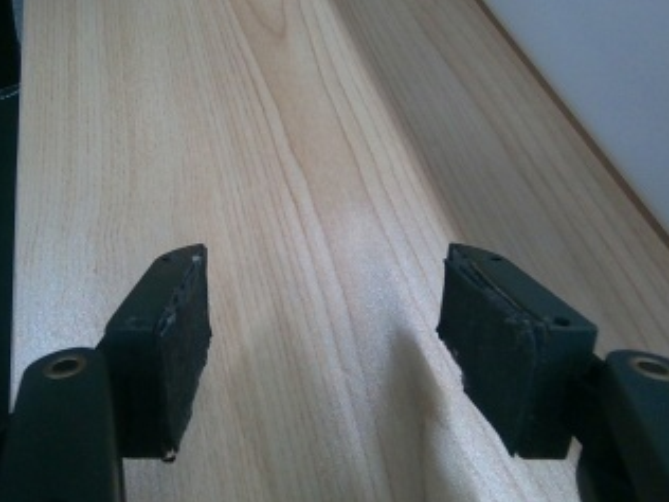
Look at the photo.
Tell me the distance from the camera to the surface at x=128, y=323. Reply in plain English.
I'd say 6.7 cm.
Looking at this photo, is the surface at x=85, y=174 or the surface at x=449, y=473 farther from where the picture was taken? Reply in plain English.
The surface at x=85, y=174, it's more distant.
In three-dimensional space, how far apart are the surface at x=85, y=174 and the surface at x=155, y=299? Reply in plain English.
Roughly 9.1 cm in a straight line.
Which object has the greater depth, the surface at x=155, y=299 or the surface at x=113, y=102? Reply in plain English.
That's the surface at x=113, y=102.
am i right that the surface at x=471, y=350 is further from camera than the surface at x=250, y=109
Return a boolean.
false
How far does the surface at x=113, y=102 sit from the surface at x=128, y=323? Reply in plain English.
Straight line: 12.1 cm.
